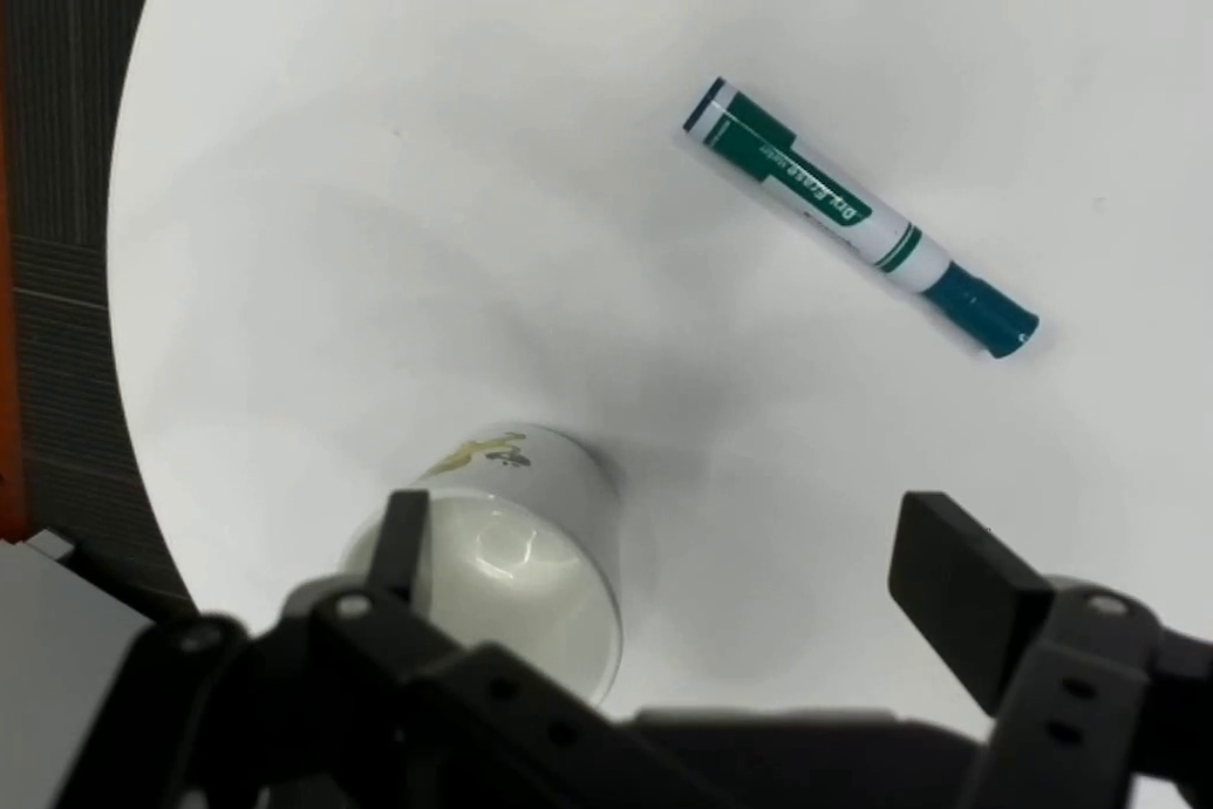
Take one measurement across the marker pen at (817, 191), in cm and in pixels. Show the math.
Physical size ≈ 13.1 cm
Edges: (699, 102), (1022, 344)
Size in the image = √((1022 - 699)² + (344 - 102)²) = 404 px
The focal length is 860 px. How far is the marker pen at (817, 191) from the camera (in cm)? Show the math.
Depth = focal length · physical size / size in the image = 860 · 13.1 / 404 = 27.9 cm
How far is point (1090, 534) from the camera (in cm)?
31.0
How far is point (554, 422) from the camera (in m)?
0.335
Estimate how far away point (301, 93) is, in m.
0.309
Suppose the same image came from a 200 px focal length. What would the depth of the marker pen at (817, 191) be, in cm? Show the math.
Depth = focal length · physical size / size in the image = 200 · 13.1 / 404 = 6.5 cm
